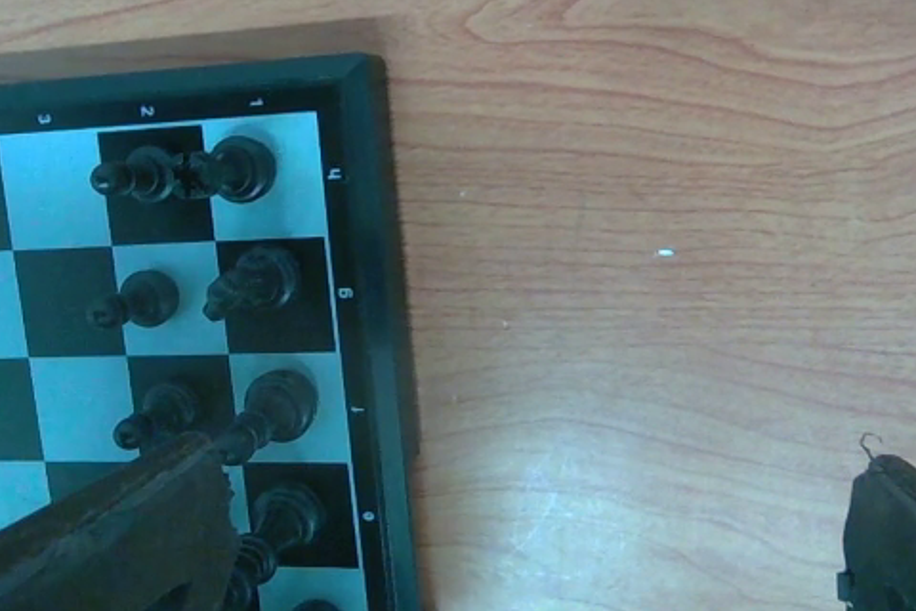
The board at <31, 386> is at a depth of 21.6 cm.
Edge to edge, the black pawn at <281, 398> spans 1.7 cm.
